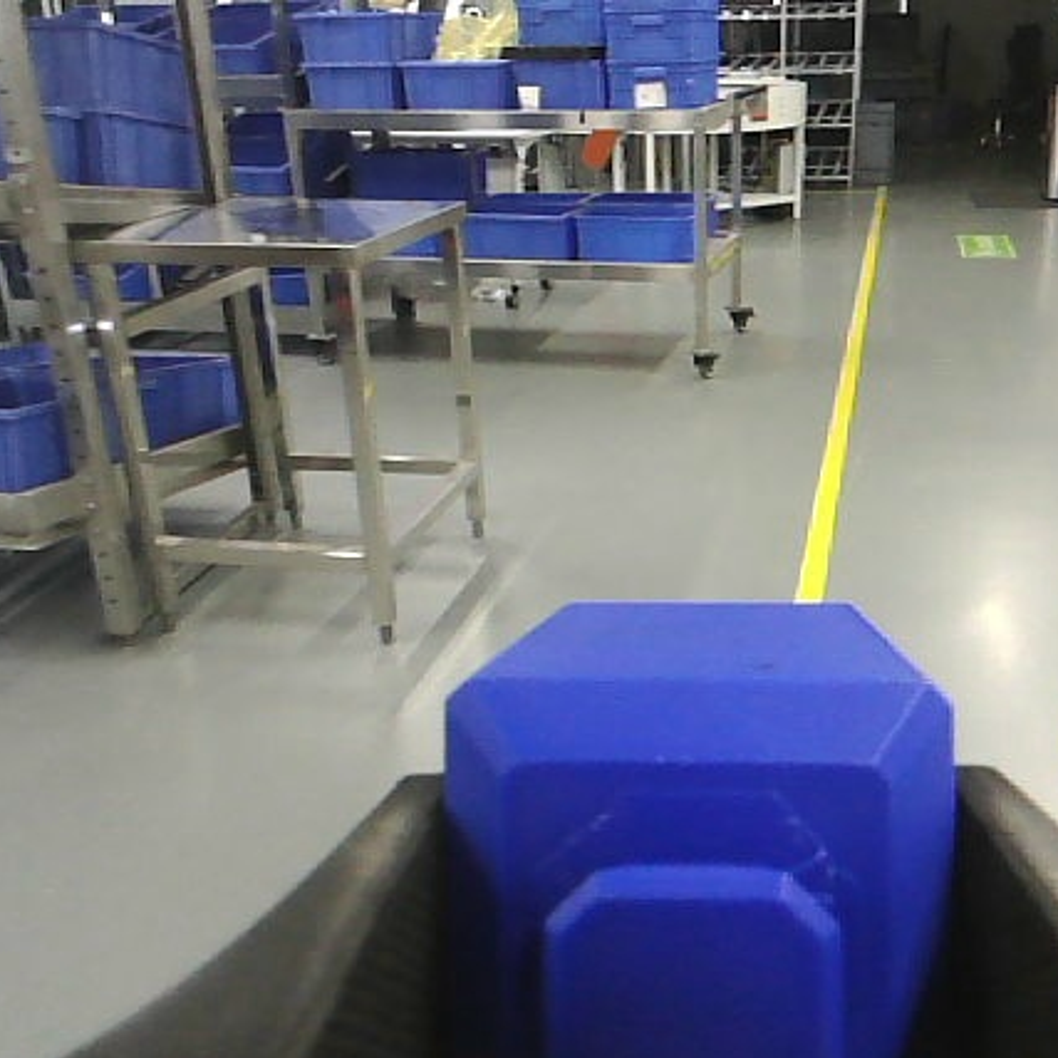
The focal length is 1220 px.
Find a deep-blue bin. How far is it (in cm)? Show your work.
Location: (702, 806)
Opposite edges: (449, 891), (945, 891)
Size in pixels = 945 - 449 = 496 px
True size ≈ 4.3 cm
Distance from the camera = focal length * true size / size in pixels = 1220 * 4.3 / 496 = 10.6 cm
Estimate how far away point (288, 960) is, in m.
0.08
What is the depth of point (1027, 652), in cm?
236.0
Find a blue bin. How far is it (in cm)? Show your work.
Location: (432, 85)
Opposite edges: (405, 84), (514, 84)
Size in pixels = 514 - 405 = 109 px
True size ≈ 37.1 cm
Distance from the camera = focal length * true size / size in pixels = 1220 * 37.1 / 109 = 415.2 cm
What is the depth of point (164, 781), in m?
1.98
